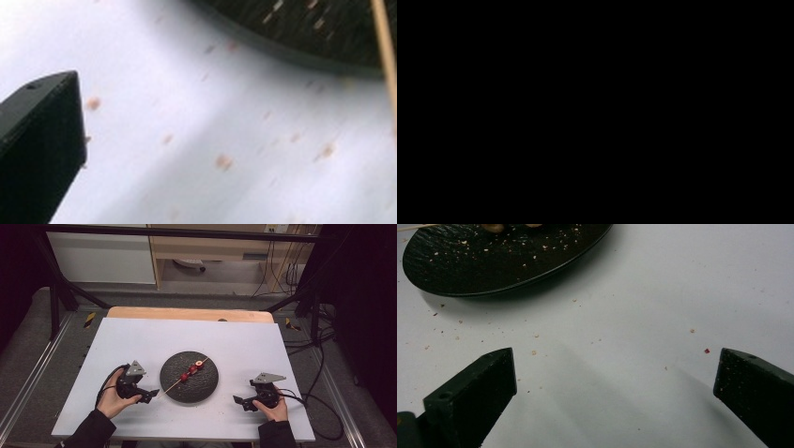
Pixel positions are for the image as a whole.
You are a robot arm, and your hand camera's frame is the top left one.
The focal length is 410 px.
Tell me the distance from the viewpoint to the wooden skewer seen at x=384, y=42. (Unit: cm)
~14.0 cm.
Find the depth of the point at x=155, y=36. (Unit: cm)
~16.8 cm.
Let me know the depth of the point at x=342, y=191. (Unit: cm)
~14.6 cm.
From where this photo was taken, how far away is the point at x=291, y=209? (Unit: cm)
~14.5 cm.
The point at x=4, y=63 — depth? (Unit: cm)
~16.8 cm.
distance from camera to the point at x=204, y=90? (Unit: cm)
~16.0 cm.
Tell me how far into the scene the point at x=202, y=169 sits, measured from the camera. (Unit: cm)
~15.1 cm.
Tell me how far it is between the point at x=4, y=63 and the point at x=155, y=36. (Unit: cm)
~6.1 cm.
